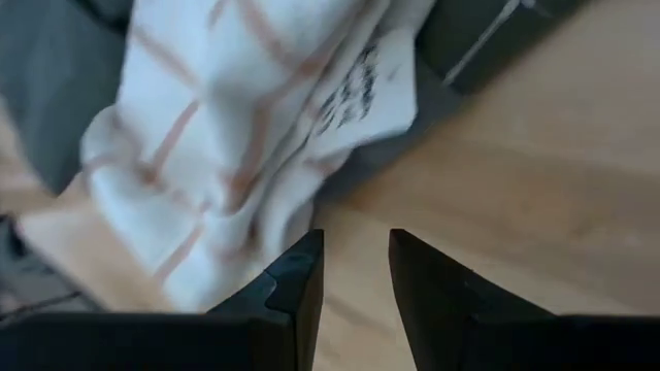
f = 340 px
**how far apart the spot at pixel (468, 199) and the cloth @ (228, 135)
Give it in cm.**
about 10.3 cm

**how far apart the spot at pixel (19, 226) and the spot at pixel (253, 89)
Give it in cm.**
about 54.9 cm

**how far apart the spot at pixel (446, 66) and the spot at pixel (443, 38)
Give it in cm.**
about 1.0 cm

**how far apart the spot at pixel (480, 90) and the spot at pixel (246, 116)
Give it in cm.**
about 9.4 cm

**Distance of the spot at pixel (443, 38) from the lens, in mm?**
about 130 mm

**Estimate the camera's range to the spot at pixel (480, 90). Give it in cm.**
about 13.7 cm

